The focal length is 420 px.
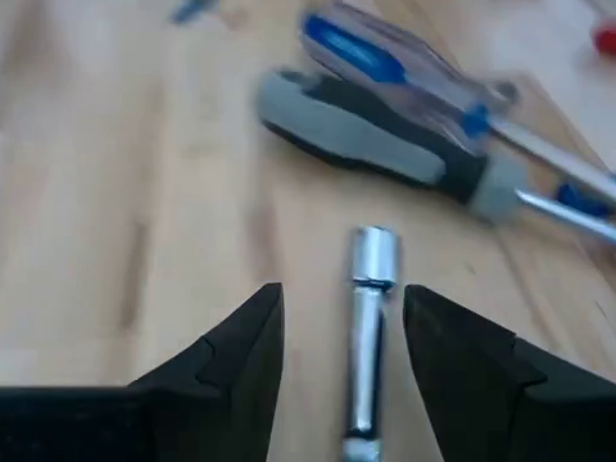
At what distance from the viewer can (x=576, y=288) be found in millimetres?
130

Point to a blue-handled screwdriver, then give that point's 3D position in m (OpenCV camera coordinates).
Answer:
[385,67], at (0.031, -0.064, 0.163)

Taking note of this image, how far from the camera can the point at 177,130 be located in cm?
17.4

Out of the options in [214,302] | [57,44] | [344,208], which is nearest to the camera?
[214,302]

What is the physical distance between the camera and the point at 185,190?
15.3 centimetres

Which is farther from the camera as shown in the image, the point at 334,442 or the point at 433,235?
the point at 433,235

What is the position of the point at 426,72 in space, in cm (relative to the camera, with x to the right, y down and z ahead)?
(4.7, -6.3, 16.6)

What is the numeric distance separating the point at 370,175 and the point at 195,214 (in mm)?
66

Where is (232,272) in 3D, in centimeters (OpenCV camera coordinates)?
(-2.4, 1.3, 13.2)

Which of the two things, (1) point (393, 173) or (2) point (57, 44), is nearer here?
(1) point (393, 173)

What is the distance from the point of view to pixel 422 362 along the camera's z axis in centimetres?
9.1

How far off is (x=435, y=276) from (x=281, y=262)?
4.9 cm

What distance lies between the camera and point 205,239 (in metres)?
0.140

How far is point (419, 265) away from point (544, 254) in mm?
43

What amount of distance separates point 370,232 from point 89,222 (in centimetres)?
9.7

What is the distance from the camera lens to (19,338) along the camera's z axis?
0.118 m

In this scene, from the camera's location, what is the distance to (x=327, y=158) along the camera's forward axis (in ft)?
0.512

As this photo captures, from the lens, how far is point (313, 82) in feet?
0.498
